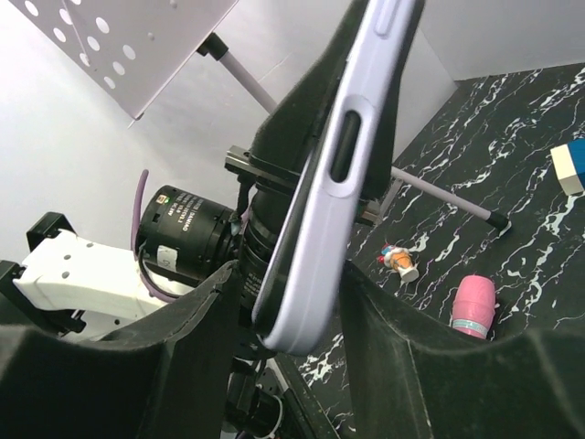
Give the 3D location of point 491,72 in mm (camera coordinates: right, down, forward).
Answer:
(424, -321, 758)

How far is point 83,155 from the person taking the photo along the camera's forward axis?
642 millimetres

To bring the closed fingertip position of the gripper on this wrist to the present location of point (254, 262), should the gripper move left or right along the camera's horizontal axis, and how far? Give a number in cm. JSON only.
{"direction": "left", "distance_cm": 2.3}

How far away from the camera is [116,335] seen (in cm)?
7.5

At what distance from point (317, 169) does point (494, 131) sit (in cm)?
67.6

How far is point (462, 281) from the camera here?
440 millimetres

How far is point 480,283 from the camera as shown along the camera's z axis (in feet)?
1.386

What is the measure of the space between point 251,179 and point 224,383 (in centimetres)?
9.4

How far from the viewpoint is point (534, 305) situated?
0.401m

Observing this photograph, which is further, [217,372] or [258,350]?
[258,350]

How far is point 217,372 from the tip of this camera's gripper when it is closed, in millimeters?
55

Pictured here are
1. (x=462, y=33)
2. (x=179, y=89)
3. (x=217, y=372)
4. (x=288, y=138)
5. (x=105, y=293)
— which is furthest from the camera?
(x=462, y=33)

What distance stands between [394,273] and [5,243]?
27.08 inches

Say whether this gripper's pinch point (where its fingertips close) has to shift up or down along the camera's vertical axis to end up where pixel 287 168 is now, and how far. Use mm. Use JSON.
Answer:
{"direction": "up", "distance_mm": 44}

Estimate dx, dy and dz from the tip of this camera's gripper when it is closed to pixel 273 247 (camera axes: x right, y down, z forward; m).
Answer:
(-0.010, -0.005, 0.065)

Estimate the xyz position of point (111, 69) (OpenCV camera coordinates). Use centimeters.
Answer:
(-26.7, -22.7, 52.2)

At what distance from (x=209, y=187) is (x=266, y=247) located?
0.544 m

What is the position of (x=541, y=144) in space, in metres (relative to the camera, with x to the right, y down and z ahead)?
(0.381, -0.120, 0.543)

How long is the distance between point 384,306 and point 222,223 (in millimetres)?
161

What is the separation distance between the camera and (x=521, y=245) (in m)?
0.459

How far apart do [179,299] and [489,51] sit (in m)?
0.847

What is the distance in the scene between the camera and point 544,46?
63.3 cm

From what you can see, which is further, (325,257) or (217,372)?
(217,372)

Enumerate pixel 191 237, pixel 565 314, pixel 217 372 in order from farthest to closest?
pixel 565 314, pixel 191 237, pixel 217 372

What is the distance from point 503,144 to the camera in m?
0.603

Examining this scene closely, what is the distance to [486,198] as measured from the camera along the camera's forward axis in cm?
55.1

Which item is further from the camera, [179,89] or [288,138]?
[179,89]
